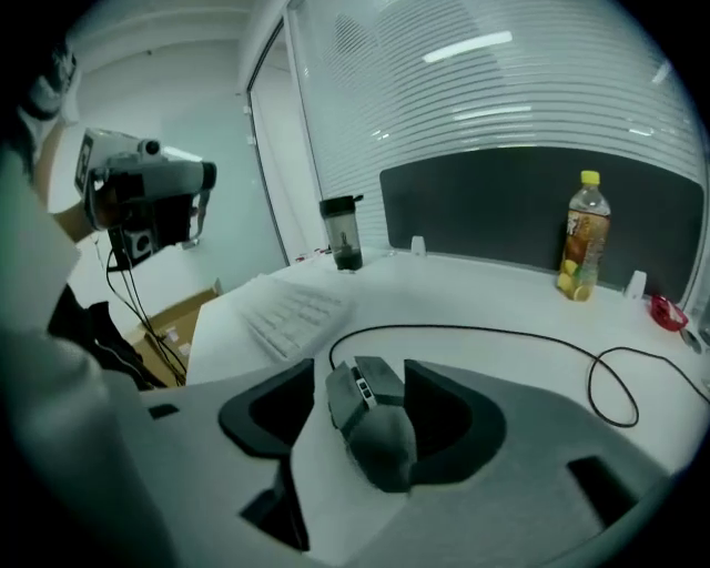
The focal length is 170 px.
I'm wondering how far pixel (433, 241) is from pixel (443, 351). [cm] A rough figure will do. 33 centimeters
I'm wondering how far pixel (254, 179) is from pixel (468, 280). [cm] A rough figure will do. 172 centimeters
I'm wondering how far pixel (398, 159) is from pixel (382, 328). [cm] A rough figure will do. 46 centimeters
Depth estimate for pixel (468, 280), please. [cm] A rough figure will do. 29 centimeters
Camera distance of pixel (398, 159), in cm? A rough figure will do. 41 centimeters
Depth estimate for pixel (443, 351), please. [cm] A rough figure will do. 17 centimeters
